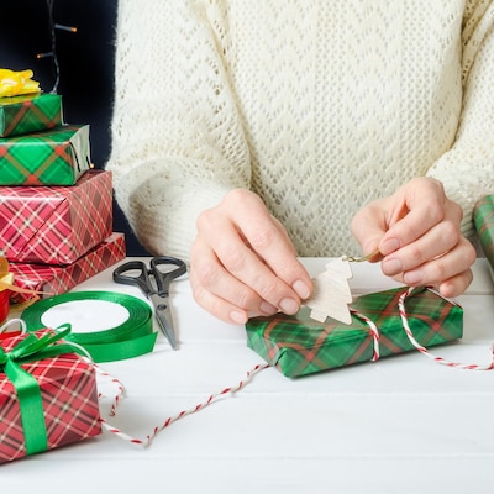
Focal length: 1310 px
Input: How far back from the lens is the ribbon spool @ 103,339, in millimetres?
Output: about 1155 mm
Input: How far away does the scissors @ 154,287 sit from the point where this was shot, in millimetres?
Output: about 1300 mm
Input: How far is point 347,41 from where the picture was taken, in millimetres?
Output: about 1640 mm
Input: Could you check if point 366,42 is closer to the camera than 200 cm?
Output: yes
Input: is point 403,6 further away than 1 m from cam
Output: yes
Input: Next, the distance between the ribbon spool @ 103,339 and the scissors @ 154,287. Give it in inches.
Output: about 6.0 in
